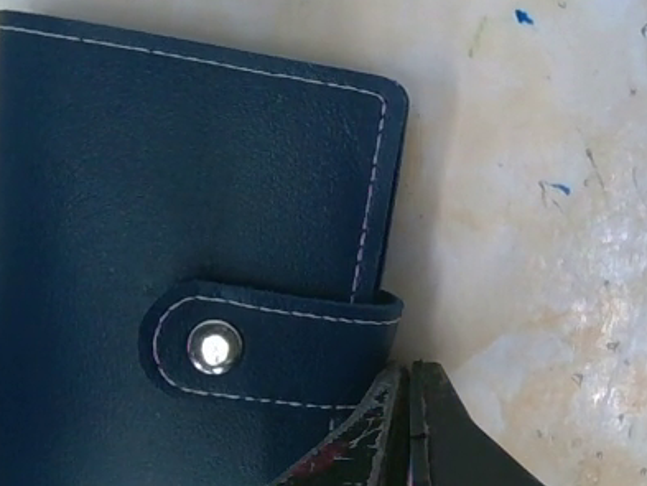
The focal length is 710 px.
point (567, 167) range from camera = 14.0 centimetres
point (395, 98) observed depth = 13.1 centimetres
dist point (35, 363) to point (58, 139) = 4.2 centimetres
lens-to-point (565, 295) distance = 14.3 centimetres
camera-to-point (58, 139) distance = 13.7 centimetres
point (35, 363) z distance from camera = 14.3 centimetres
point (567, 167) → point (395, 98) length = 3.9 centimetres
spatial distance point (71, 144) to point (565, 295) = 9.9 centimetres
